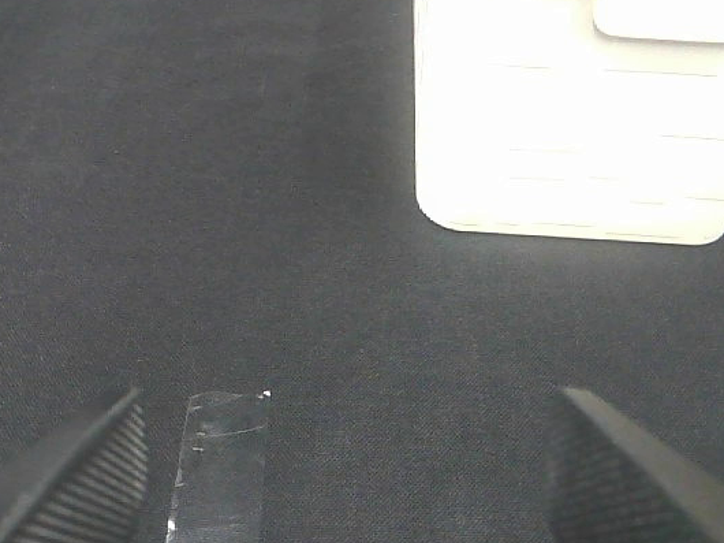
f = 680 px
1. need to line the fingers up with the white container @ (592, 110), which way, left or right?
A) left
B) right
B
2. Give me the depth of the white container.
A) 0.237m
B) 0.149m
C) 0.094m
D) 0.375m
D
